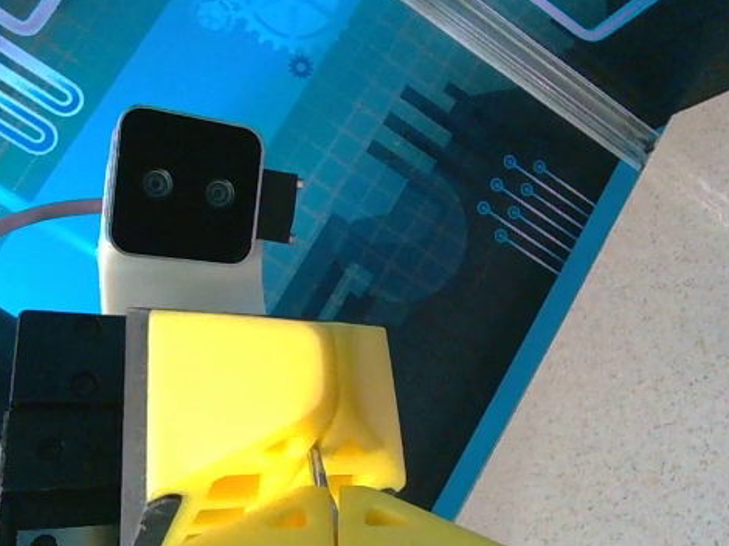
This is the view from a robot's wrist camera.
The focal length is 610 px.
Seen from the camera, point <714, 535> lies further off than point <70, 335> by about 25.6 centimeters.
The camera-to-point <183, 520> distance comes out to 10.3 centimeters.
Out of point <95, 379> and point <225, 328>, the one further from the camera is point <95, 379>.
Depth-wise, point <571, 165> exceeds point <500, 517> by 23.7 centimeters.
